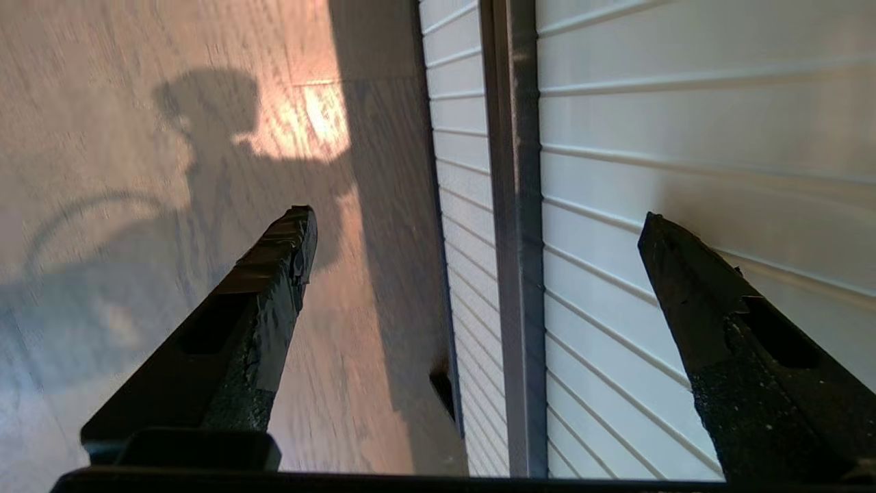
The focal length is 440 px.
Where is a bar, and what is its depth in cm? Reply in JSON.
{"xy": [517, 206], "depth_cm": 20.0}
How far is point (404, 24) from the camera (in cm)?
42.5
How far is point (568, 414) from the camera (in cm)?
21.1
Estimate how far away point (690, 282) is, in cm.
9.9
